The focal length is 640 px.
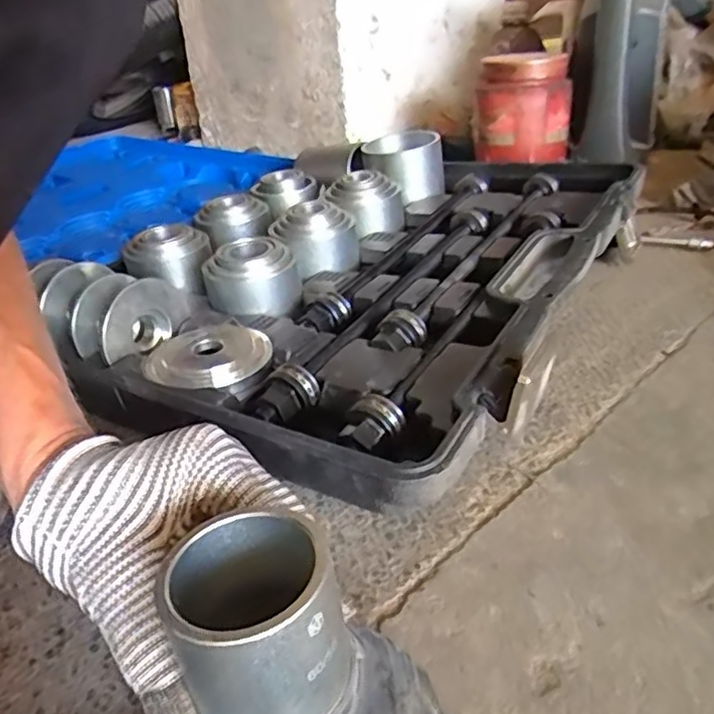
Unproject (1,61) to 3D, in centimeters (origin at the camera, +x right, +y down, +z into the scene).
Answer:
(-9.7, -8.1, 17.5)

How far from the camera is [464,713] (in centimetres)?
25.1

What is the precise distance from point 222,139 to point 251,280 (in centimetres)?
74.6

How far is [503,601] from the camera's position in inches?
11.60

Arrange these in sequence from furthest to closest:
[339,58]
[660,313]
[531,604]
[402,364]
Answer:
1. [339,58]
2. [660,313]
3. [402,364]
4. [531,604]

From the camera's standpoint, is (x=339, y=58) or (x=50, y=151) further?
(x=339, y=58)

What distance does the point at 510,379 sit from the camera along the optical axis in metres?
0.365

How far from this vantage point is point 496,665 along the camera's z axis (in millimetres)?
268

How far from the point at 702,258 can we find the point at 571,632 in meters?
0.440

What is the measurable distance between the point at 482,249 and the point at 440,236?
2.02 inches

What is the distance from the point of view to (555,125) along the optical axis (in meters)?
0.767

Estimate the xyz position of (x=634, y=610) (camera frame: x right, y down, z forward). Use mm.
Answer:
(123, 112, 284)

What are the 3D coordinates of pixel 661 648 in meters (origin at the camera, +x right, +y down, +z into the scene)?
(0.127, 0.122, 0.268)

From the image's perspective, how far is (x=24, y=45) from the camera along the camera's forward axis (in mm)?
174

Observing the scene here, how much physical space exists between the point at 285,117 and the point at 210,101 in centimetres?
19.7

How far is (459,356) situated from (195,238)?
0.289 metres

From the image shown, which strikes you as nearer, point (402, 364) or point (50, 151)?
point (50, 151)

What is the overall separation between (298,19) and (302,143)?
17.4 cm

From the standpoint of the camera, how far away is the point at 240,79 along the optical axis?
1.052 m

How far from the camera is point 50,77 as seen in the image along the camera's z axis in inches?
7.40

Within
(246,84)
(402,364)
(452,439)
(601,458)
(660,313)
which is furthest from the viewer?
(246,84)

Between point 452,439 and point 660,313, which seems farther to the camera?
point 660,313

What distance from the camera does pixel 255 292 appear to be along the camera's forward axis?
510 millimetres
